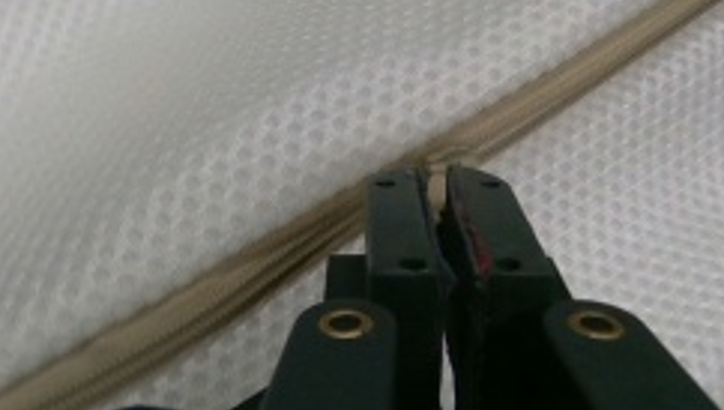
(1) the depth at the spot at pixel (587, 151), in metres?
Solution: 0.144
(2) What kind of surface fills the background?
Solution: White, textured mesh-like fabric
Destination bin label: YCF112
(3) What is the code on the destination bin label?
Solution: YCF112
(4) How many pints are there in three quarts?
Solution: There are six pints in three quarts.
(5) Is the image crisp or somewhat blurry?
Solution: Somewhat blurry
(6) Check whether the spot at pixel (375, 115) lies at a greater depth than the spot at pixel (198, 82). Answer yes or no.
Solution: No.
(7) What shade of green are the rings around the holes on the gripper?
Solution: They aren't green; they're brass or gold-coloured
